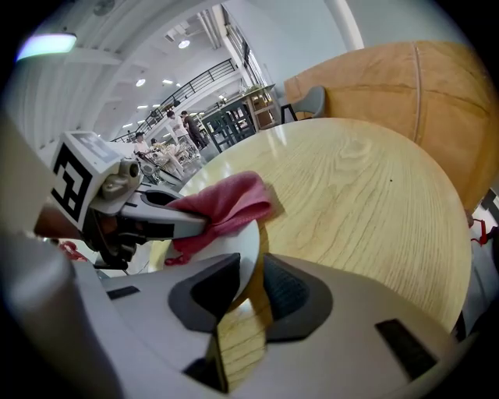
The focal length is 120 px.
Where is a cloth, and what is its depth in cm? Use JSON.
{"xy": [238, 199], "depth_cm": 16.3}
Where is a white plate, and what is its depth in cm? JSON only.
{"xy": [243, 241], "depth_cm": 13.6}
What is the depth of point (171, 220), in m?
0.113
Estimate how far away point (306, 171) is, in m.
0.174
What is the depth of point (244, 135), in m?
2.423
